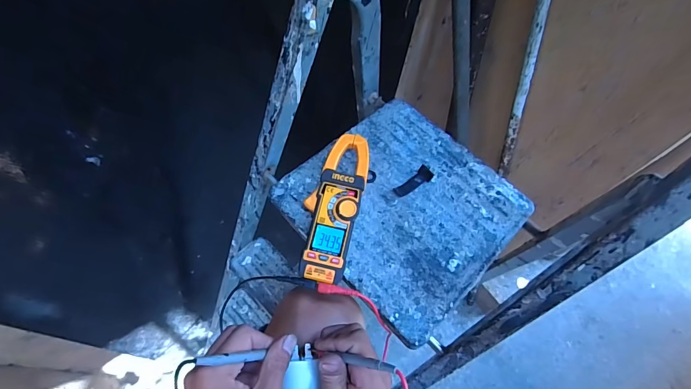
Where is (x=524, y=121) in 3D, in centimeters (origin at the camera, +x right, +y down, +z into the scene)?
(40.1, -16.3, 85.1)

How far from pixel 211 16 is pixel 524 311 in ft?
2.16

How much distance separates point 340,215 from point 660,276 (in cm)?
175.7

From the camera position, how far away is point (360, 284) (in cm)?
43.2

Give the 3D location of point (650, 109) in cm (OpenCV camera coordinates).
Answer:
(51.2, -14.1, 64.2)

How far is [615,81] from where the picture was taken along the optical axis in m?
0.67

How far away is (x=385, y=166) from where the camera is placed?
1.650 ft

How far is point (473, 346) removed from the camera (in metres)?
0.36

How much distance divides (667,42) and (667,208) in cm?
52.9

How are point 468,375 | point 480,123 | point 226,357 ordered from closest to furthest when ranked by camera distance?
point 226,357 < point 480,123 < point 468,375

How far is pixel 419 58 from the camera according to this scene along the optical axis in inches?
37.05

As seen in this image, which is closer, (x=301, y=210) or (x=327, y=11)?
(x=327, y=11)

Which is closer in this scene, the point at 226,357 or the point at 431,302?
the point at 226,357

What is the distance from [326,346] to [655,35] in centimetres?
66.8

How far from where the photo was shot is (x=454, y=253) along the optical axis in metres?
0.46

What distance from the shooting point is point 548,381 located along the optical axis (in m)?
1.37

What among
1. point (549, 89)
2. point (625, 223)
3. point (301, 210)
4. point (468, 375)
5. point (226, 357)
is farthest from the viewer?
point (468, 375)

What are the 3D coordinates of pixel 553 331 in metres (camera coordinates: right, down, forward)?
(0.809, 0.537, 1.446)

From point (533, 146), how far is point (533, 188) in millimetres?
113

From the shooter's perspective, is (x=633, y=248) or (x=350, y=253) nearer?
(x=633, y=248)

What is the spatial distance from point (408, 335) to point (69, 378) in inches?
42.54

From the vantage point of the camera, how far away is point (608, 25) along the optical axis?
63.4cm

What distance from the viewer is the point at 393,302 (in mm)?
425
